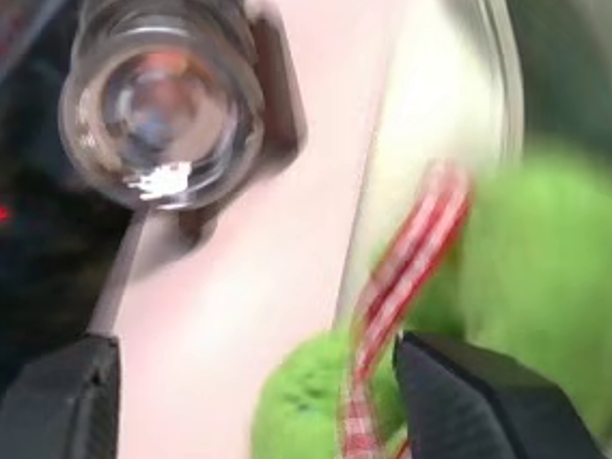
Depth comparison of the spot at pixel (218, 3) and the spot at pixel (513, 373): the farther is the spot at pixel (218, 3).
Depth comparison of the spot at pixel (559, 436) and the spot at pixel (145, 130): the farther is the spot at pixel (145, 130).
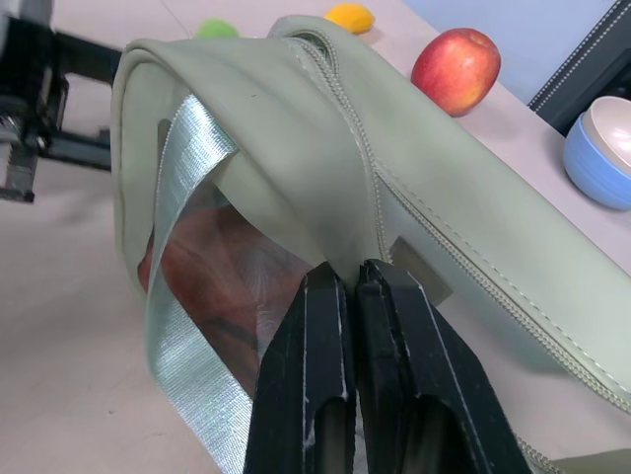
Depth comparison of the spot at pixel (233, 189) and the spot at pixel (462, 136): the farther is the spot at pixel (462, 136).
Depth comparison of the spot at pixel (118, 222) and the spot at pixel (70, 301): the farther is the spot at pixel (70, 301).
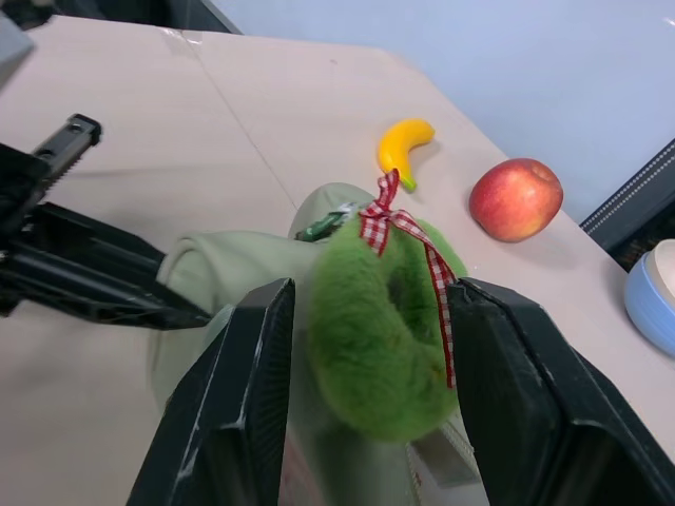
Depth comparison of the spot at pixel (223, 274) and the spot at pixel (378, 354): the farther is the spot at pixel (223, 274).
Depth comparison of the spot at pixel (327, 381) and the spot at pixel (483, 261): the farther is the spot at pixel (483, 261).
